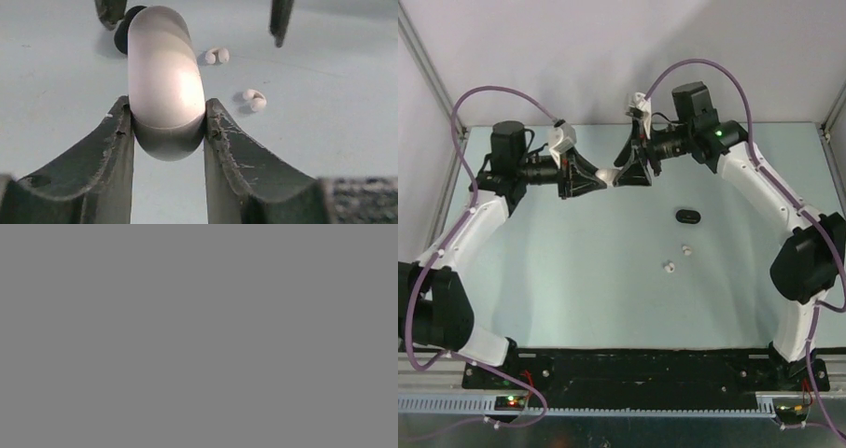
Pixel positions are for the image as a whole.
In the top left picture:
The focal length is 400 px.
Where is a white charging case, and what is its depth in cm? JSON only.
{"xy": [162, 71], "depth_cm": 12.6}
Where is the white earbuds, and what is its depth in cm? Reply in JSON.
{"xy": [216, 56], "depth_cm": 47.2}
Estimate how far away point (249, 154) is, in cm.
9.3
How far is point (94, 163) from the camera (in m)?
0.09
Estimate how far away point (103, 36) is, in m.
0.47
